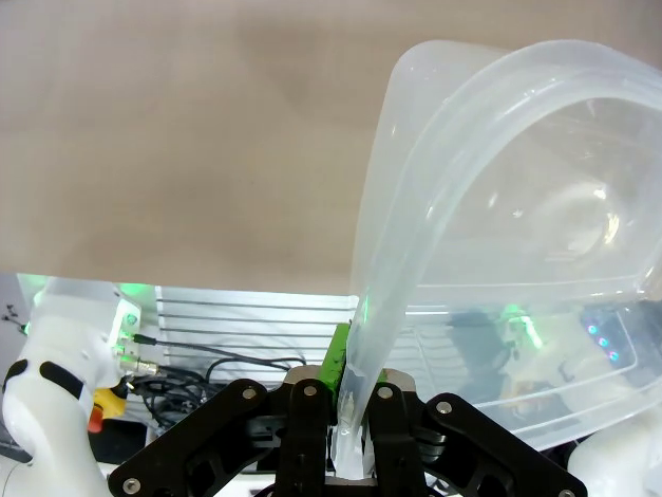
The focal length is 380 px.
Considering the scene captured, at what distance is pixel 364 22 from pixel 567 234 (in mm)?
210

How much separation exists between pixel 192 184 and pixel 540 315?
0.290 meters

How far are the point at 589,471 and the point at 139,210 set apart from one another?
2.185 feet

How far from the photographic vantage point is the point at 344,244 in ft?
1.170

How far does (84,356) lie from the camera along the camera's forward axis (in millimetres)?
388

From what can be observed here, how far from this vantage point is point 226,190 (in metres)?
0.308

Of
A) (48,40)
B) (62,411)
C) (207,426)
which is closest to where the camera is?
(207,426)

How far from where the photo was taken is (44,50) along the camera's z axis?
0.210 meters

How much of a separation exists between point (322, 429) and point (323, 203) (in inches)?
10.00

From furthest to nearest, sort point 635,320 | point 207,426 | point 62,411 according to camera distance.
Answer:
point 62,411
point 635,320
point 207,426

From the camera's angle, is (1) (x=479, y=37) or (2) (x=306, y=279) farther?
(2) (x=306, y=279)

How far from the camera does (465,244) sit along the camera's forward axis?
21.8 cm

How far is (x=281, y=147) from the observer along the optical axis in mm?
296

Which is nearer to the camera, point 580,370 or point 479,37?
point 580,370

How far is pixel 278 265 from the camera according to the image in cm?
35.7

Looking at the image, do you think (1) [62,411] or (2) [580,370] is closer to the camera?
(2) [580,370]

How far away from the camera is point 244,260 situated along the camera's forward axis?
0.348m

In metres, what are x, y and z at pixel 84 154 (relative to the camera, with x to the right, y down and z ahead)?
(-0.204, -0.078, 0.266)

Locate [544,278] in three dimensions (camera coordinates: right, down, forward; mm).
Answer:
(150, 21, 240)

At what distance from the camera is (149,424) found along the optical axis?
65.5 cm

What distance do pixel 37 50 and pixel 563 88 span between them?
0.339 m

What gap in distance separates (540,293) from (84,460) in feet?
1.480

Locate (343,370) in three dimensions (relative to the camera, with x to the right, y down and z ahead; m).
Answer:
(0.004, 0.039, 0.120)
